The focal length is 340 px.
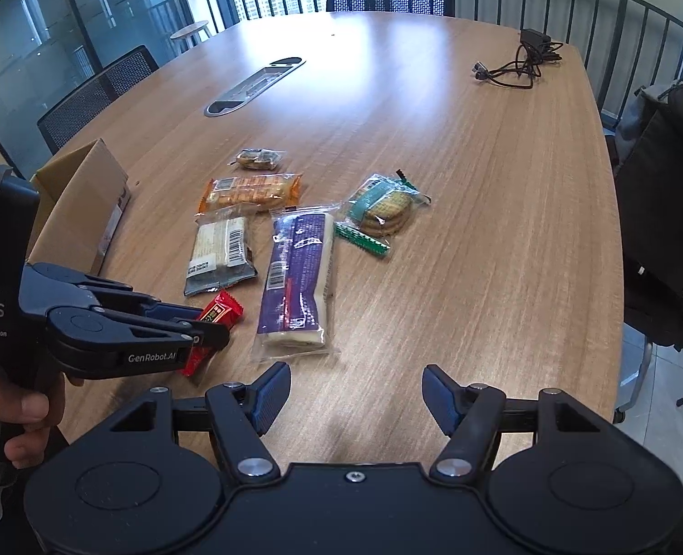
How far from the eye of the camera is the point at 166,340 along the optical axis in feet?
0.518

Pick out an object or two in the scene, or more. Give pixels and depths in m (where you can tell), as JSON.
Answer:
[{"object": "metal port cover", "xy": [255, 86], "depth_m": 0.541}, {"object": "orange cracker packet", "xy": [251, 193], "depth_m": 0.318}, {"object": "purple packet", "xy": [301, 270], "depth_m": 0.248}, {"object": "black backpack", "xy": [664, 216]}, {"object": "red candy packet", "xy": [223, 312], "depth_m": 0.248}, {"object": "small brown packet", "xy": [257, 159], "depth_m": 0.363}]

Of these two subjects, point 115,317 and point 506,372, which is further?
point 506,372

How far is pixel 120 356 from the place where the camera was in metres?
0.130

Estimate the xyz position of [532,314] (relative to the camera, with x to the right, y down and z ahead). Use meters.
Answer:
(0.147, 0.028, 0.232)

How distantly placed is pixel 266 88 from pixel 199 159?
0.699 feet

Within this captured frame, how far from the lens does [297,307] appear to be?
23.2 cm

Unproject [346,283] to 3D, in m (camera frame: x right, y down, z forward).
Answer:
(0.004, 0.005, 0.272)

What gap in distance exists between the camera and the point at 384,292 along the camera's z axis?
10.30 inches

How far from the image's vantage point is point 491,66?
1.618ft

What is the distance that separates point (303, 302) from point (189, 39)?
2419mm

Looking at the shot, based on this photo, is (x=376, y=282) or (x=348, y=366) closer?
(x=348, y=366)

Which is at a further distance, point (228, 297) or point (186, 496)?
point (228, 297)

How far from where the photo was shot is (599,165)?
0.319 meters

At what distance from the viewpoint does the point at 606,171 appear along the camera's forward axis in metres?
0.312

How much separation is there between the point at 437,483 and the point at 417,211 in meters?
0.279

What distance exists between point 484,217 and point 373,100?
0.865ft

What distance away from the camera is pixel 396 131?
1.268ft
